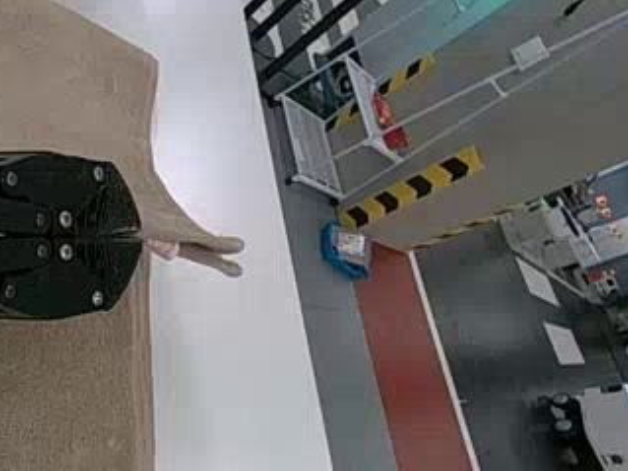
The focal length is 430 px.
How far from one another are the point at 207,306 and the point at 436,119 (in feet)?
6.604

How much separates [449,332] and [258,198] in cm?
292.8

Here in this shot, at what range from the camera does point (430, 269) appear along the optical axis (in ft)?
11.114

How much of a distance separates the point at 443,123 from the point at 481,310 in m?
2.399

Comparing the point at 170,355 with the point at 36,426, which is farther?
the point at 170,355

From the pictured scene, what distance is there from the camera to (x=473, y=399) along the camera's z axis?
302.7 cm

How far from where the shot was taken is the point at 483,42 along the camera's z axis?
214.6 centimetres

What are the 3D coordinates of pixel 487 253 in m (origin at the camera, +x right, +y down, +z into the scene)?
(2.006, 0.205, 5.126)

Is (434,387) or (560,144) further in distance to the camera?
(434,387)

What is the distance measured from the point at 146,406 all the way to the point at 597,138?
236.2 centimetres

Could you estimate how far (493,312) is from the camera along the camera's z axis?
4311 millimetres

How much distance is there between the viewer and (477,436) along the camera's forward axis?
111.49 inches

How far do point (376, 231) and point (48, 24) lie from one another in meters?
2.325

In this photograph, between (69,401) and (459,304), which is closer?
(69,401)

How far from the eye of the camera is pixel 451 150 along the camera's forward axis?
6.968 ft

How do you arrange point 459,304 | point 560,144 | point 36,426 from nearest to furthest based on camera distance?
1. point 36,426
2. point 560,144
3. point 459,304

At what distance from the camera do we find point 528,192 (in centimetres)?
249.0

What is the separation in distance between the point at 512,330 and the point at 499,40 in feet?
11.125

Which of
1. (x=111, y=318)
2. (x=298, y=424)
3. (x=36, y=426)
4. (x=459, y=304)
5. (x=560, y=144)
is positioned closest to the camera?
(x=36, y=426)

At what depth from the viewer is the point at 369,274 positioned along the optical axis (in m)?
2.292

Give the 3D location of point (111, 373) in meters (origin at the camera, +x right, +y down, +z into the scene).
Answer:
(-0.149, 0.101, 0.303)

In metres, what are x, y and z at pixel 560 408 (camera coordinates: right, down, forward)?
(2.433, 1.722, 4.407)

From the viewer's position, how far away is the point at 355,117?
8.352ft
